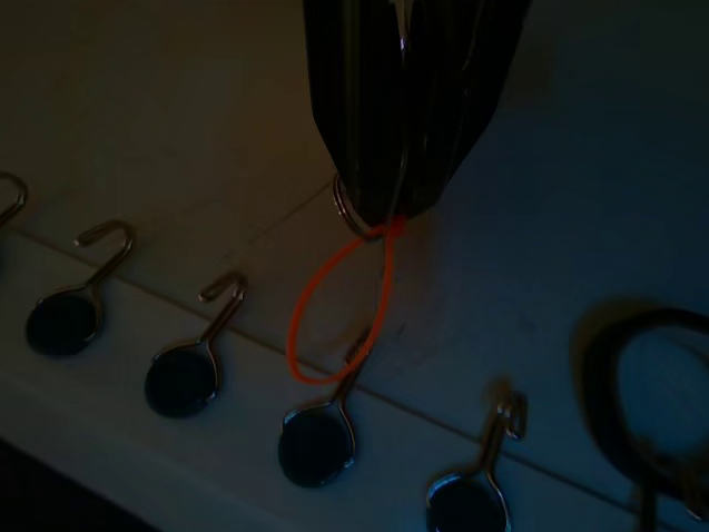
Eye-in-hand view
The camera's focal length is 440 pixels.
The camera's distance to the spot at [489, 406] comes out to 12.0 cm.
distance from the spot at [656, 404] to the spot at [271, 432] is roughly 10.5 cm
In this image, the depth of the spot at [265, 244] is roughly 14.2 cm.
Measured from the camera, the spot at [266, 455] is 12.0 cm away.
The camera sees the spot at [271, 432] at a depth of 12.2 cm.
